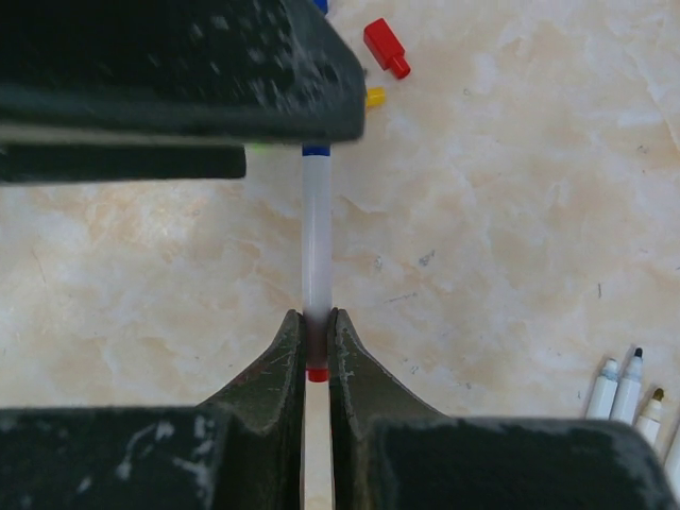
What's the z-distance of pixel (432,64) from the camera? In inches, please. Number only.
10.3
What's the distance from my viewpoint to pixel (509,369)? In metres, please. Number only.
0.233
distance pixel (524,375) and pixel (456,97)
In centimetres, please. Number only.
15.5
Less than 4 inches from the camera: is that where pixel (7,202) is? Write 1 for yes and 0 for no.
0
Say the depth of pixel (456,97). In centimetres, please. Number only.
25.9
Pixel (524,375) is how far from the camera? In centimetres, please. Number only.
23.3
